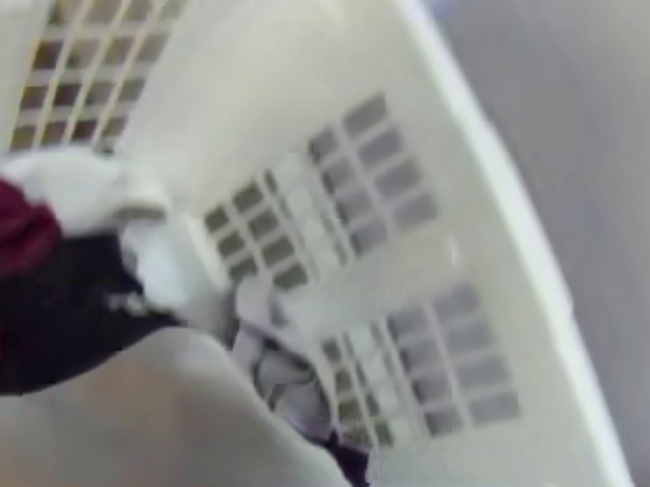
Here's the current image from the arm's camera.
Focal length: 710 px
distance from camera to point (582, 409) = 35 centimeters
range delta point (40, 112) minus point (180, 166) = -10 centimeters
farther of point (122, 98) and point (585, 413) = point (122, 98)
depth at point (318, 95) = 42 centimeters
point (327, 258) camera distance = 45 centimeters
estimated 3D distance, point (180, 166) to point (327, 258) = 13 centimeters
